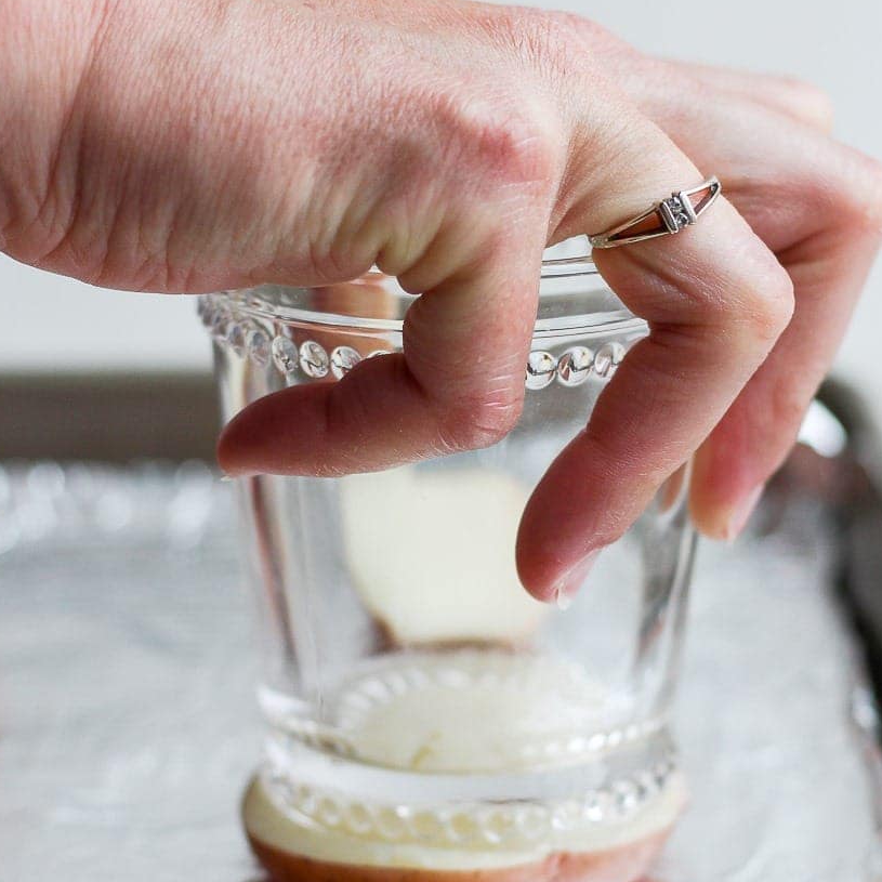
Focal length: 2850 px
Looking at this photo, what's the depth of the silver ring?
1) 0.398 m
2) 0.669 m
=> 1
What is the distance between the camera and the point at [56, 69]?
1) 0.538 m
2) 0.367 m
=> 2
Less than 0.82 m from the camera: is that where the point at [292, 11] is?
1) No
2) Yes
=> 2
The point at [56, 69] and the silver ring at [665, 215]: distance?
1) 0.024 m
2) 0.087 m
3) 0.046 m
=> 2
